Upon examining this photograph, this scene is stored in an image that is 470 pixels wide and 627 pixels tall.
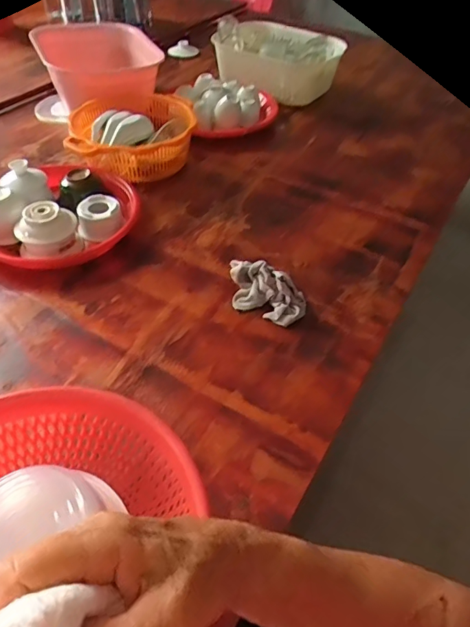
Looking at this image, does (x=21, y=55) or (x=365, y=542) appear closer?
(x=365, y=542)

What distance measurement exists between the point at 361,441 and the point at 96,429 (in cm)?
25.2

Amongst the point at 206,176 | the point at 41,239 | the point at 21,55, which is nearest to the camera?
the point at 41,239

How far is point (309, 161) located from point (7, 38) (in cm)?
92.4

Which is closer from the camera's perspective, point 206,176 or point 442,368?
point 206,176

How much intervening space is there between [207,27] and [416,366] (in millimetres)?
1084

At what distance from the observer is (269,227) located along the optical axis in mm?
723

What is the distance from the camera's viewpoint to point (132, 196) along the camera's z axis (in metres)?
0.75

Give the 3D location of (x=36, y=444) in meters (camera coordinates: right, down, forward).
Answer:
(-0.182, 0.120, 0.434)

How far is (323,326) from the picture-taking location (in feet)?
1.95

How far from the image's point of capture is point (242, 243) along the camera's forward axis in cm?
73.0

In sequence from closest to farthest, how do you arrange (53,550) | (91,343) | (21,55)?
(53,550)
(91,343)
(21,55)

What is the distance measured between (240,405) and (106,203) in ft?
1.26

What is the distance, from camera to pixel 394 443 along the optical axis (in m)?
0.45

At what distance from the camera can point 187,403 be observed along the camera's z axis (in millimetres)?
526

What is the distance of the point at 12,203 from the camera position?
26.42 inches

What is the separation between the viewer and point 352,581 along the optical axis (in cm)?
27.5

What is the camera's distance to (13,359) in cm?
55.6

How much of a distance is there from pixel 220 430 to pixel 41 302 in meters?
0.30

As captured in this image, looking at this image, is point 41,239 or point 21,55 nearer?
point 41,239

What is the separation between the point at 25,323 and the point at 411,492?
480 millimetres

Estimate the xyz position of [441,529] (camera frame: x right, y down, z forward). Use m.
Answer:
(0.198, 0.206, 0.454)

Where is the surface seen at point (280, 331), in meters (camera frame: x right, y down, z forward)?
(0.057, 0.022, 0.599)
